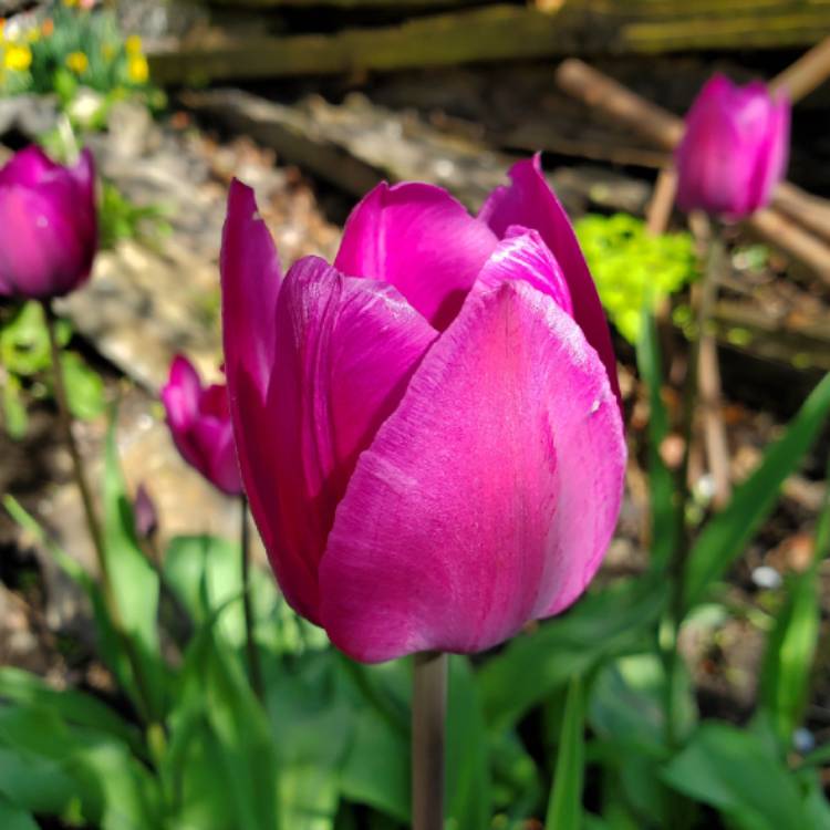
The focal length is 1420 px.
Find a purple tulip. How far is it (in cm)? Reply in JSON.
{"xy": [425, 415], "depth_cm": 18.1}
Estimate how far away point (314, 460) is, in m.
0.19
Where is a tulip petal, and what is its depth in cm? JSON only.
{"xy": [479, 487], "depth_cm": 18.6}
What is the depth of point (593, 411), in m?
0.19
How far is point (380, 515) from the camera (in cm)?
18.5
